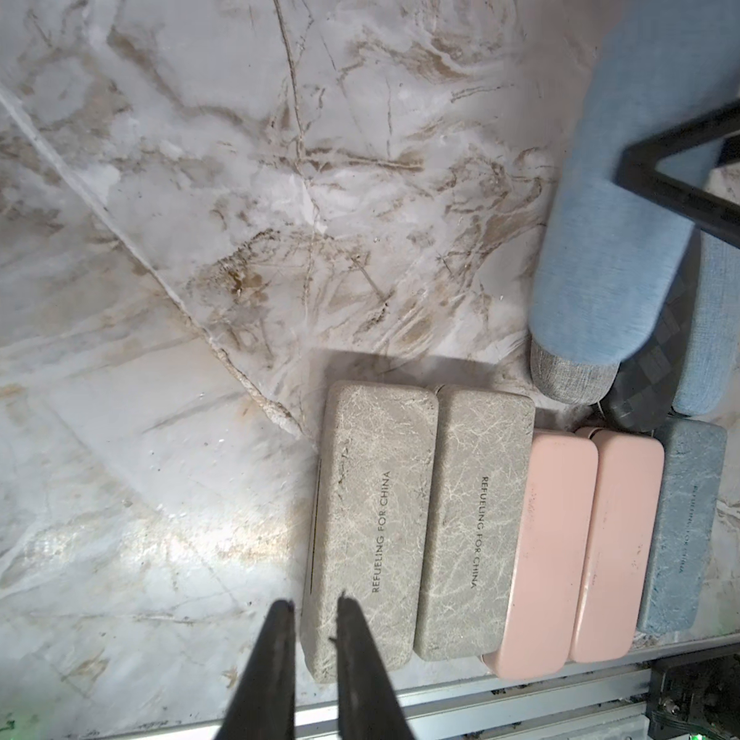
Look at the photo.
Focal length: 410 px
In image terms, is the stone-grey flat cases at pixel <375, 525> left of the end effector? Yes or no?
No
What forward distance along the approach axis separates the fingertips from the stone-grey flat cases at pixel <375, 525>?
Approx. 4.4 in
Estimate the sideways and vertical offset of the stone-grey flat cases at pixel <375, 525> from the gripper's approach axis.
Right by 1.3 in and down by 3.3 in
